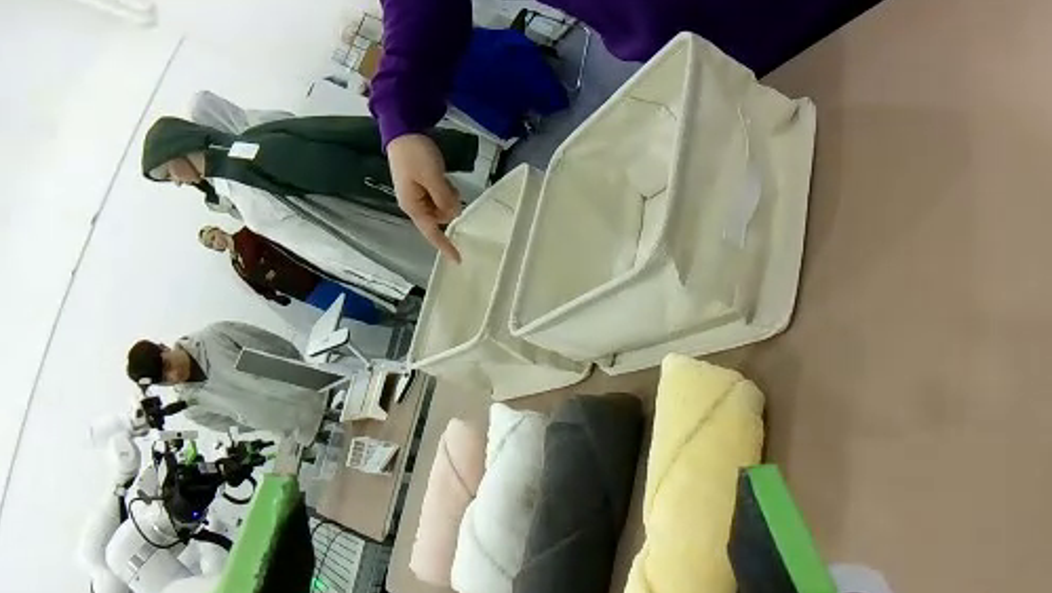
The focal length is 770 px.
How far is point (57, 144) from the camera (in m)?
4.862
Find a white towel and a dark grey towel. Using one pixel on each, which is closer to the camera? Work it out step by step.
White towel: at (498, 518), depth ≈ 75.9 cm
Dark grey towel: at (591, 448), depth ≈ 65.3 cm
Comparison: 65.3 < 75.9
Closer: dark grey towel
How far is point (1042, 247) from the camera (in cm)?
37.1
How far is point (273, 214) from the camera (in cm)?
219.1
